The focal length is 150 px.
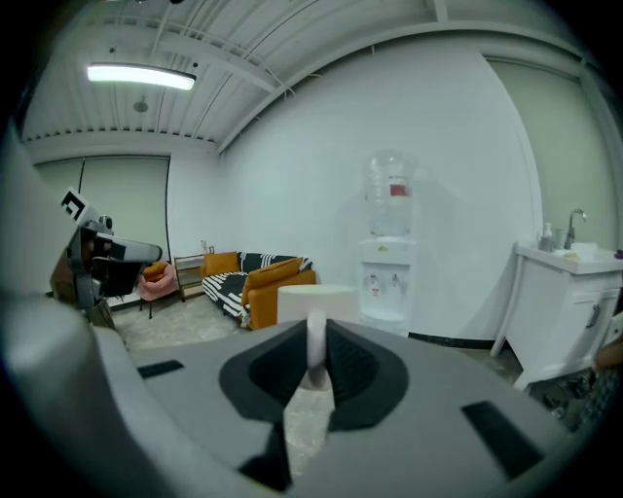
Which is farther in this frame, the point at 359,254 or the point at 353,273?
the point at 353,273

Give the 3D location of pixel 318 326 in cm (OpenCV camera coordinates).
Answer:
(0.2, 5.8, 10.1)

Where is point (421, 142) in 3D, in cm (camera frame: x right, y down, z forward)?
(72.5, -72.6, 75.4)

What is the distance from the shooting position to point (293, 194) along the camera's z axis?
148.5cm

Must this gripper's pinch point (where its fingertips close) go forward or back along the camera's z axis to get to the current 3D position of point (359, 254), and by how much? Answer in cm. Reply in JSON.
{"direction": "forward", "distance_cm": 65.0}

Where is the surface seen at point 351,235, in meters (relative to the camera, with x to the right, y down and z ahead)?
(0.292, -0.096, 1.161)

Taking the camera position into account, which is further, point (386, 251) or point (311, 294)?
point (386, 251)

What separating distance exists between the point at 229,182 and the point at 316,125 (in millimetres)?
2051

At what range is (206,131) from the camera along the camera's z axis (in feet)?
6.465

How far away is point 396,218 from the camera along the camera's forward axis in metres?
0.688

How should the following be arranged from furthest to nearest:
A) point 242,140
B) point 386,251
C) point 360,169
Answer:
point 242,140 → point 360,169 → point 386,251

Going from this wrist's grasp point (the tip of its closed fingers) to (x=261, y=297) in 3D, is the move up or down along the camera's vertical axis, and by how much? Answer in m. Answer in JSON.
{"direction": "down", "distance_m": 0.285}

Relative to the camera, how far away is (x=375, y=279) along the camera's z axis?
2.449ft

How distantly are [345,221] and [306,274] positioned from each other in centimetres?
59.9

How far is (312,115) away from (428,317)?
211.4 cm

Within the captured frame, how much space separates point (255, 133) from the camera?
1.853 metres

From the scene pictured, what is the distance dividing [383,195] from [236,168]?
2598 mm

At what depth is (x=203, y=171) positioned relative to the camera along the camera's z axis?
2289mm

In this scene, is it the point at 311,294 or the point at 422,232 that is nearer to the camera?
the point at 311,294

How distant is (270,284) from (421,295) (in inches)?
43.16

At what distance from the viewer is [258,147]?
5.966 feet

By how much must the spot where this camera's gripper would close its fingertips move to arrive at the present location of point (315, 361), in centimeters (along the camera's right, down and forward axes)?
(0.7, 3.4, -1.1)

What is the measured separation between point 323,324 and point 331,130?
154.3cm

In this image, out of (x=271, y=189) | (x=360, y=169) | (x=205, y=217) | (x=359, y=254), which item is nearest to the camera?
(x=359, y=254)

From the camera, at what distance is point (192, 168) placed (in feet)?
6.932

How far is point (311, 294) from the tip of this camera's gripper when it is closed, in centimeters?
2.0

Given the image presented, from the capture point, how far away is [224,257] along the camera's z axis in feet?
6.820
